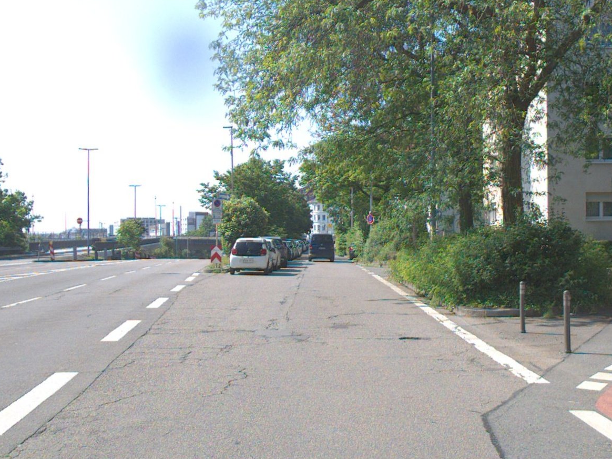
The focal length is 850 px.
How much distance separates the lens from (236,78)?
75.9 feet

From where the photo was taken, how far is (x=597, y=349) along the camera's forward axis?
1150 cm

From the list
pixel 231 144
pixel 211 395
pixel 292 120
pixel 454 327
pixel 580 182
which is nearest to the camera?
pixel 211 395

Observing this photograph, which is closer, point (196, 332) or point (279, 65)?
point (196, 332)

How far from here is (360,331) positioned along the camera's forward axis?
45.5 ft

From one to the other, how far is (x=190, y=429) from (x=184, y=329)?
287 inches

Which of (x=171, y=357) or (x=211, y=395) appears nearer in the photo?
(x=211, y=395)

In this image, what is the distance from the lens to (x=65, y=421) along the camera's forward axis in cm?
687

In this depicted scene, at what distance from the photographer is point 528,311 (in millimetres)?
16648

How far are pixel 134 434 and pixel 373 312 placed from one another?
432 inches

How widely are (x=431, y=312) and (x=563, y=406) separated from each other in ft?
30.9

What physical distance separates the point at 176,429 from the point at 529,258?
12505mm

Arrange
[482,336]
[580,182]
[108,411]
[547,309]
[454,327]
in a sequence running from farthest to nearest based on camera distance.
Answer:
[580,182], [547,309], [454,327], [482,336], [108,411]

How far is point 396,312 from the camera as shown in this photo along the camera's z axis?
56.7ft

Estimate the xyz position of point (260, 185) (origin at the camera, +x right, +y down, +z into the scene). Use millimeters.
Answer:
(-3809, -3477, 71401)

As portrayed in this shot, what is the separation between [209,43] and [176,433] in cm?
1577

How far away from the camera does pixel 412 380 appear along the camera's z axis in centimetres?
888

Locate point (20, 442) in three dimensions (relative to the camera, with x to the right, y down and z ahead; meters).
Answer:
(-2.06, 1.47, 6.22)

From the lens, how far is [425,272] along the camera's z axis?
19639 mm

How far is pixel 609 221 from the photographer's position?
42012 mm

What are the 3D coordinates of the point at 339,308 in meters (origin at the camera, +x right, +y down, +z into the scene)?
(0.72, 1.60, 18.06)

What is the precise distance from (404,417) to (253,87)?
43.6 feet

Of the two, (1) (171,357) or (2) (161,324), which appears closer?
(1) (171,357)
